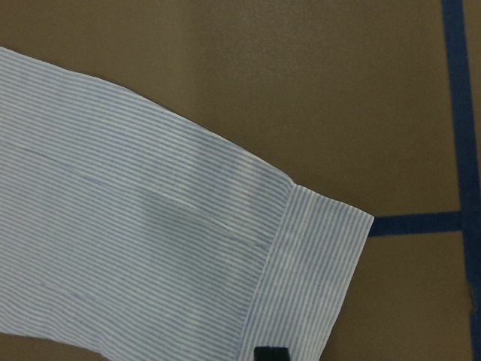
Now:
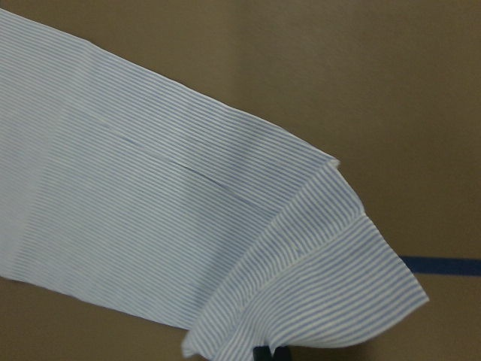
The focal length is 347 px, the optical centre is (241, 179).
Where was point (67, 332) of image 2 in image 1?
out of view
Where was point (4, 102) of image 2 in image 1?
out of view
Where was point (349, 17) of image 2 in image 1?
out of view
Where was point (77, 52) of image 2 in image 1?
out of view
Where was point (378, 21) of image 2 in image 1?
out of view
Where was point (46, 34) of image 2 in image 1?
out of view
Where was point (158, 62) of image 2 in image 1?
out of view
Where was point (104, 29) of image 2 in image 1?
out of view
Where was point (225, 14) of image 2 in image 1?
out of view
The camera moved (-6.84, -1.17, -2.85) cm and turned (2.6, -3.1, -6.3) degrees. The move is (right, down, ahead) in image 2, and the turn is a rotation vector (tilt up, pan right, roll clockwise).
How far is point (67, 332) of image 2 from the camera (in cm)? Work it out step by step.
Match in image 1: out of view, so can't triangulate
Estimated depth ≈ 23.8 cm
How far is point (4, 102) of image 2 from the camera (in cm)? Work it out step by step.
Match in image 1: out of view, so can't triangulate
Estimated depth ≈ 25.9 cm
